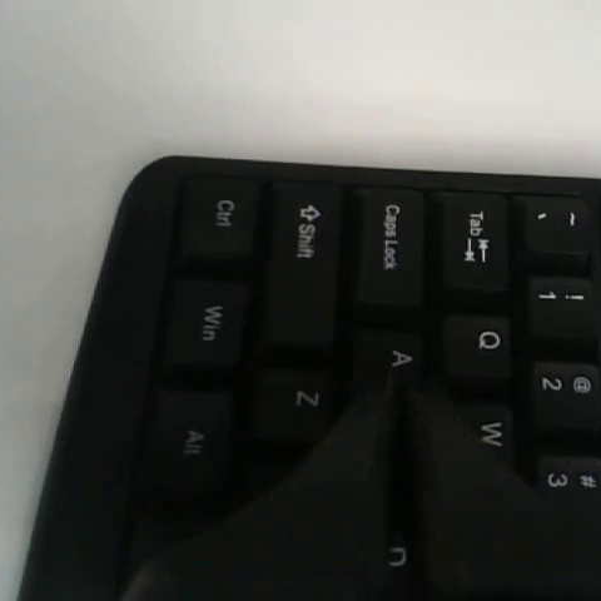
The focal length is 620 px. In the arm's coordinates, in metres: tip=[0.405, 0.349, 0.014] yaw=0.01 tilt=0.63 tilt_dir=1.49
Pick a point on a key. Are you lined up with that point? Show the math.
Key: at (396, 356)
Going straight down, the gripper lands at: (390, 447)
Error right in the picture ≈ -0.001 m
Error up in the picture ≈ 0.018 m
Picture right, in the arm's axes = (cos(yaw), sin(yaw)) = (cos(0.01), sin(0.01)) = (1.000, 0.010)
Picture up, in the arm's axes = (-sin(yaw), cos(yaw)) = (-0.010, 1.000)
Move = error right · picture right + error up · picture up = -0.001 · (1.000, 0.010) + 0.018 · (-0.010, 1.000) = (-0.001, 0.018) m
Target = tip + move = (0.405, 0.349) + (-0.001, 0.018) = (0.404, 0.367) m
Distance to move = √((-0.001)² + 0.018²) = 0.018 m
Lined up (within 0.02 m)? 0.018 < 0.02, so yes
